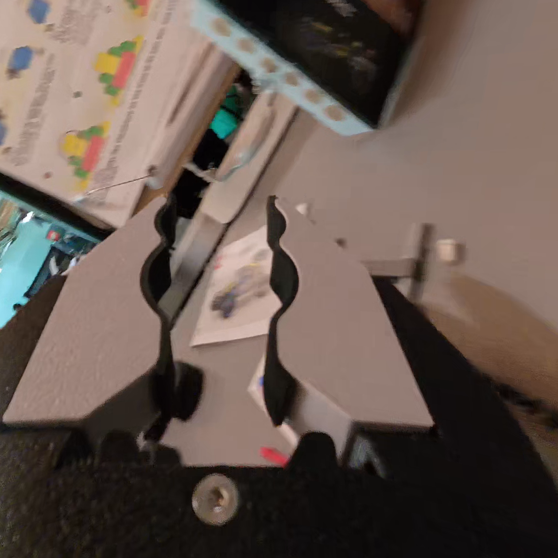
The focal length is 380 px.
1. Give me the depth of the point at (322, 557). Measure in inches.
2.0 inches
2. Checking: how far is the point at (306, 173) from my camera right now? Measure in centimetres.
31.7 centimetres
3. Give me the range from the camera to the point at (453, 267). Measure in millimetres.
171 millimetres
